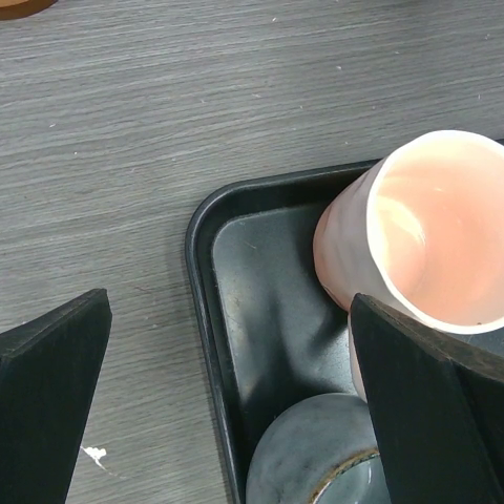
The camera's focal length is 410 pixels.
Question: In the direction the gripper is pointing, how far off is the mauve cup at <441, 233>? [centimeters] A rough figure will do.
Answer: 8 cm

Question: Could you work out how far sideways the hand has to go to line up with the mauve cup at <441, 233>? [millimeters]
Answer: Right: 121 mm

